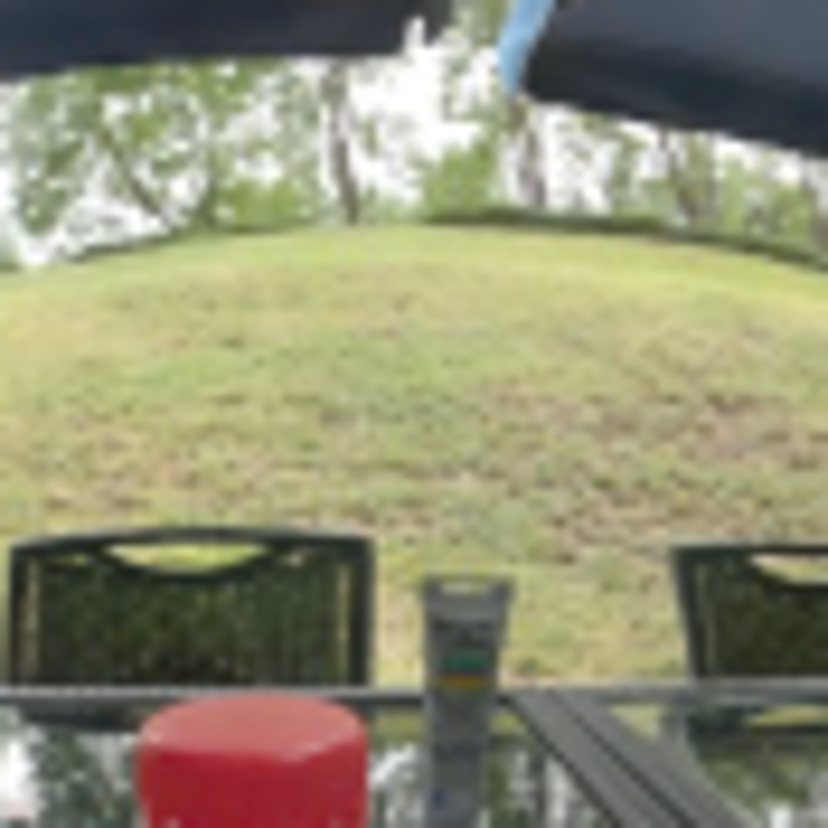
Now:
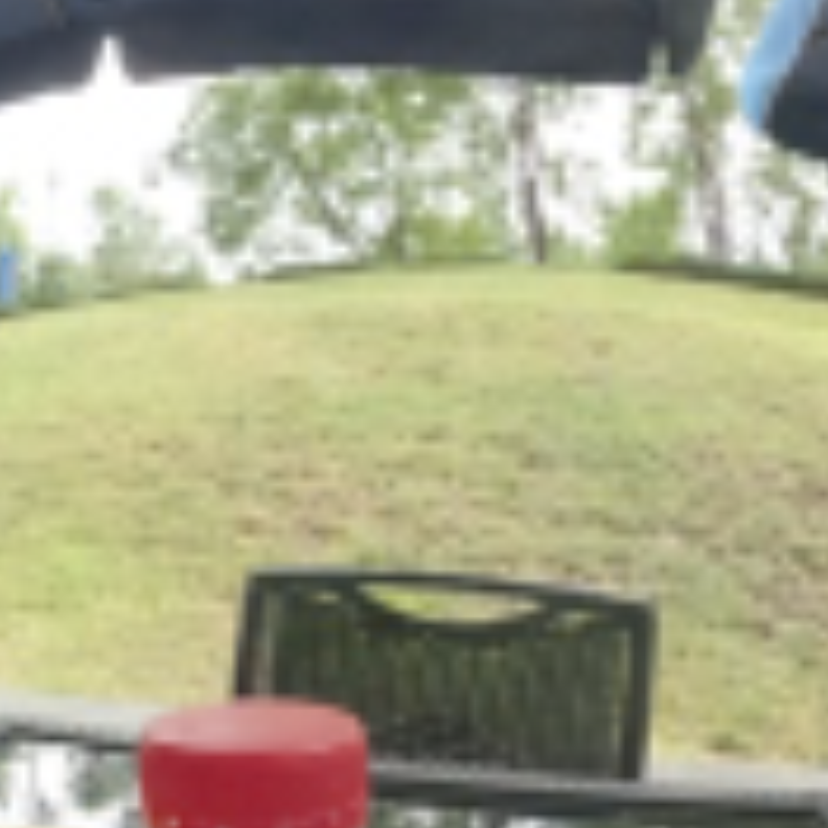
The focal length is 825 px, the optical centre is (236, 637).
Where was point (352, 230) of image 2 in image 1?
[163, 203]
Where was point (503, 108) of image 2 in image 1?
[313, 73]
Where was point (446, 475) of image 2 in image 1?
[247, 438]
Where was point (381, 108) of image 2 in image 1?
[191, 81]
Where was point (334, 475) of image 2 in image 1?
[136, 447]
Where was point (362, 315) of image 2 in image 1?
[161, 290]
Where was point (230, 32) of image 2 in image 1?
[9, 44]
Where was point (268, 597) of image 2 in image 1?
[30, 566]
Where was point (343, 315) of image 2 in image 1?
[143, 291]
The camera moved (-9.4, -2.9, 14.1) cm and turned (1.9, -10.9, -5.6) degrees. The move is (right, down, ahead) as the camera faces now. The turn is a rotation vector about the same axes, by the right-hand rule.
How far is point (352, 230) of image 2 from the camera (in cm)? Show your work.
In image 1: (163, 203)
Lens distortion: too large to triangulate
Depth by eye ≈ 440.2 cm
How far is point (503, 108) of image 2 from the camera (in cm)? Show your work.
In image 1: (313, 73)
Lens distortion: too large to triangulate
Depth by eye ≈ 388.4 cm
